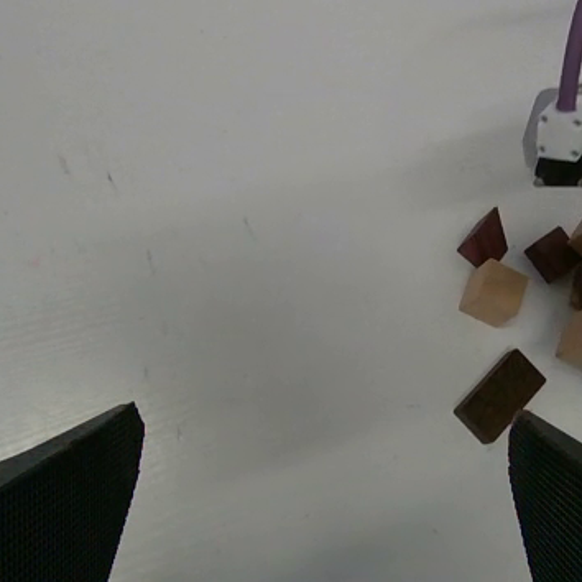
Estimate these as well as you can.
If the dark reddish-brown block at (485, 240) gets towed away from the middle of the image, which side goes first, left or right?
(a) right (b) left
(a)

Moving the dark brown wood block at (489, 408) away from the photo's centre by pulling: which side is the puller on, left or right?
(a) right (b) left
(a)

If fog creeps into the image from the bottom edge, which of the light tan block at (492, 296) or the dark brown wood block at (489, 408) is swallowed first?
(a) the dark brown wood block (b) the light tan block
(a)

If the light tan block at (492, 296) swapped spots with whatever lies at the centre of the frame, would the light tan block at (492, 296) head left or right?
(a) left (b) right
(a)

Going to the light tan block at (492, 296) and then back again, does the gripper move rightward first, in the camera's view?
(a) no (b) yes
(b)

